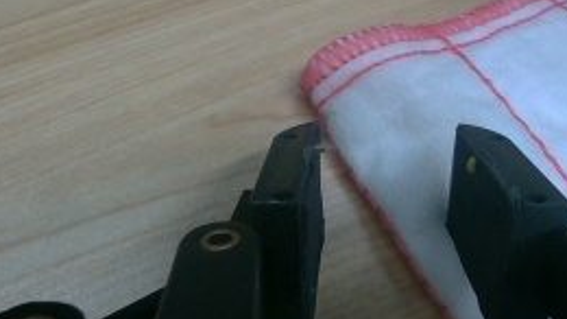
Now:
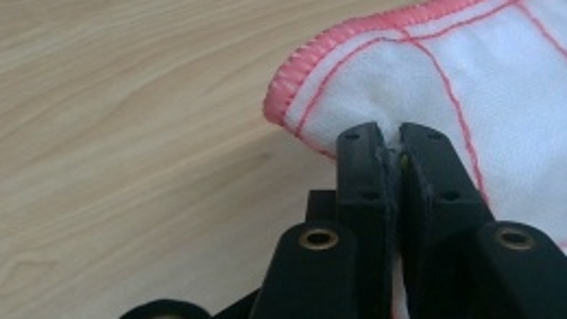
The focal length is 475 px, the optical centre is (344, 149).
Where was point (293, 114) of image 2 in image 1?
moved
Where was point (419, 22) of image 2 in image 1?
moved
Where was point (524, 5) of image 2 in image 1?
moved
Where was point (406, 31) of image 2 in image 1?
moved
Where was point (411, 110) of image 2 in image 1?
moved
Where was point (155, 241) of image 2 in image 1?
[22, 40]
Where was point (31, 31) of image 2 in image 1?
out of view
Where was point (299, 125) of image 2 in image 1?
moved
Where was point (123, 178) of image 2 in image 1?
out of view
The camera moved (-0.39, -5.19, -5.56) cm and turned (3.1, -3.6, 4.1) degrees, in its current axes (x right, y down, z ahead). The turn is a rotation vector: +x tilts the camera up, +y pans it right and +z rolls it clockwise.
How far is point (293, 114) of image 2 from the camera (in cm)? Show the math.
Same point in image 1: it moved, so can't triangulate
Depth by eye ≈ 10.2 cm
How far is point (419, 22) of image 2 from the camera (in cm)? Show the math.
Same point in image 1: it moved, so can't triangulate
Depth by eye ≈ 11.6 cm
